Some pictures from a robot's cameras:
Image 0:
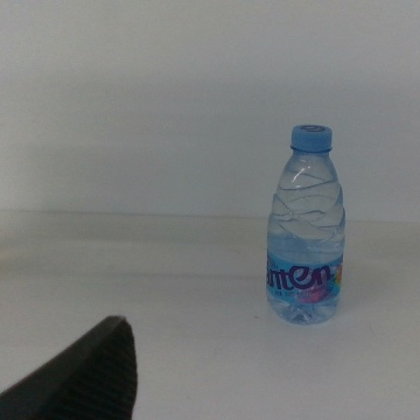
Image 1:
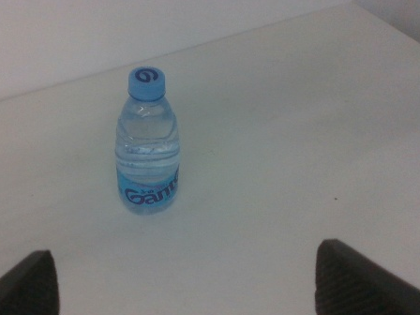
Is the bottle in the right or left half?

Left.

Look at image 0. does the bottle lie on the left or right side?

Right.

